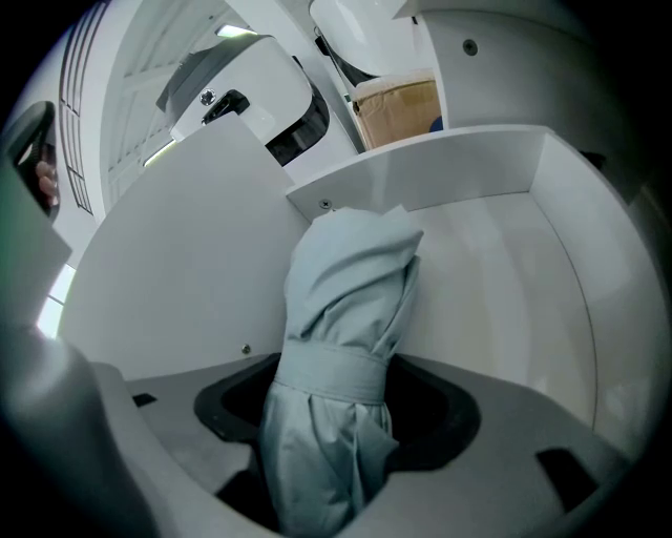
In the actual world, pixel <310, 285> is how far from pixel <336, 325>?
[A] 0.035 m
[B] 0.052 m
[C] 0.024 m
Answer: [C] 0.024 m
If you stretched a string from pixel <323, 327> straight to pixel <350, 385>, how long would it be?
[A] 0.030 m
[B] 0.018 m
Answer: [A] 0.030 m
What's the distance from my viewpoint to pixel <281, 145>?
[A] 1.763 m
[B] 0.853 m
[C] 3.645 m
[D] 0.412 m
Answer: [D] 0.412 m
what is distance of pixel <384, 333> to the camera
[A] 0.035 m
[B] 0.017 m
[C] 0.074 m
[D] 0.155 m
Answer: [C] 0.074 m
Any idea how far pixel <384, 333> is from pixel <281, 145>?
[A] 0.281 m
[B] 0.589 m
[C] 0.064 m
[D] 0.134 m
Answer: [B] 0.589 m
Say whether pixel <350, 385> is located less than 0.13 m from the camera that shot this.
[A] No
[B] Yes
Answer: [B] Yes
